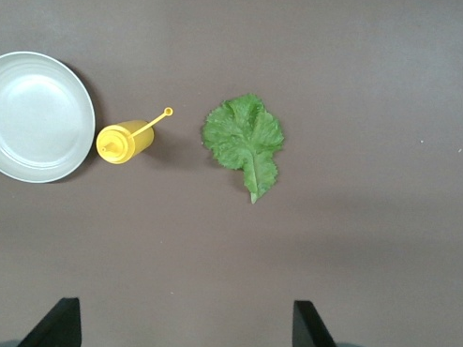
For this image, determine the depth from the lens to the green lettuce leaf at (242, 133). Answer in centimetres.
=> Its depth is about 56.5 centimetres.
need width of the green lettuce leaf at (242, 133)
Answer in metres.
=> About 0.141 metres, judging by the image.
